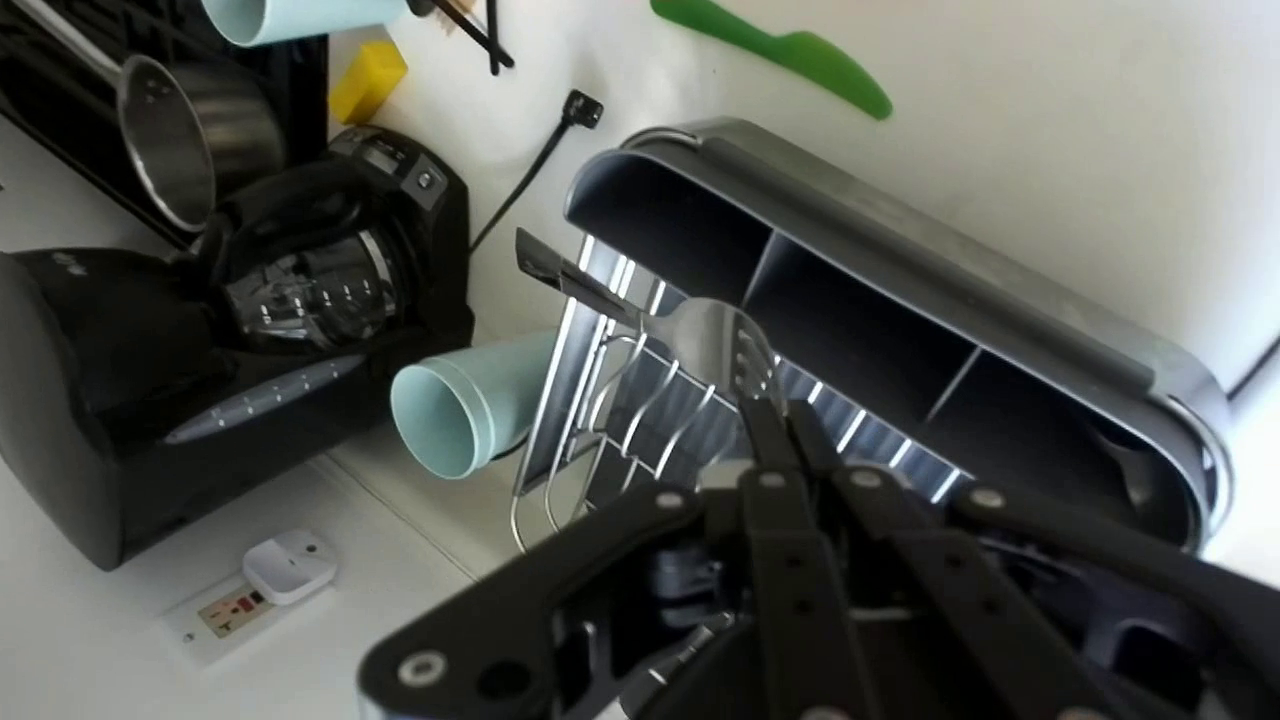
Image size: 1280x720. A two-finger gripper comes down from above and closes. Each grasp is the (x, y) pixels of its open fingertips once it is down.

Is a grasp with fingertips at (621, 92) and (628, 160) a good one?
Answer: No

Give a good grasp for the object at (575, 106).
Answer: [[596, 73], [603, 141]]

